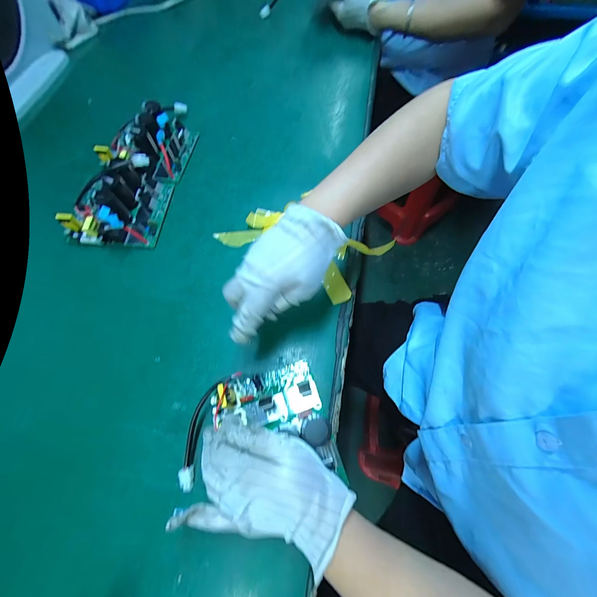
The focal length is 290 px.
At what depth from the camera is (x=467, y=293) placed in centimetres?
24.8

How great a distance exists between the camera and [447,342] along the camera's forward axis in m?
0.279

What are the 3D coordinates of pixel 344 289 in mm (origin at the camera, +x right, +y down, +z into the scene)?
(61, -12, 386)

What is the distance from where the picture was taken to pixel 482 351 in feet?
0.745

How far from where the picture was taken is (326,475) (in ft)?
0.830

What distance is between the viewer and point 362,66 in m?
0.594

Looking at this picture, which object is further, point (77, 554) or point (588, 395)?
point (77, 554)

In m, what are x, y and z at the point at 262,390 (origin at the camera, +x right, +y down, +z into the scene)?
(-0.042, 0.107, 0.340)

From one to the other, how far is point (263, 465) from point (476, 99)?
0.370 meters

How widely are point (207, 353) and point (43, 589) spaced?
0.265 m

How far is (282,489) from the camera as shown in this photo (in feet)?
0.768

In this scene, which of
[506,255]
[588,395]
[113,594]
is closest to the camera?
[588,395]

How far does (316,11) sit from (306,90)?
0.883ft

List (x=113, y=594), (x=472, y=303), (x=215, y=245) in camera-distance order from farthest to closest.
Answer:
(x=215, y=245)
(x=113, y=594)
(x=472, y=303)

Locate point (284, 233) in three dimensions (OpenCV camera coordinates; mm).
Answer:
(-14, -64, 285)

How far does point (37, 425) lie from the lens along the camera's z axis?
34.6cm

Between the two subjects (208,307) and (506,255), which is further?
(208,307)

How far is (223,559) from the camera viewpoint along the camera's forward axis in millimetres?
289

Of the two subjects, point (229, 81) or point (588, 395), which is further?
point (229, 81)

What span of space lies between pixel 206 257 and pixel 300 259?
20.2cm

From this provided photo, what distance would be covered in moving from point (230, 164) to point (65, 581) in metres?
0.563

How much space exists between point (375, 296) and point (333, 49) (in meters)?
0.801

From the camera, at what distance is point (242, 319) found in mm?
281
